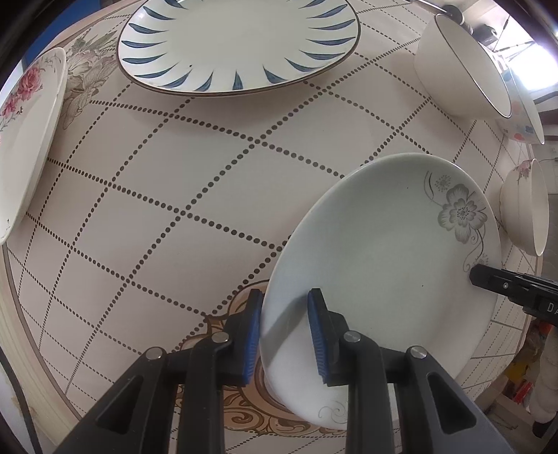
Are the camera and pixel (272, 424) separated by more than 300mm? (Y/N) N
Give a pixel on the grey-flower plate, and its distance along the optical axis in mm. (383, 251), 120mm
distance camera the table seen at (196, 194) 121mm
Let me know the depth of pixel (410, 203). 118mm
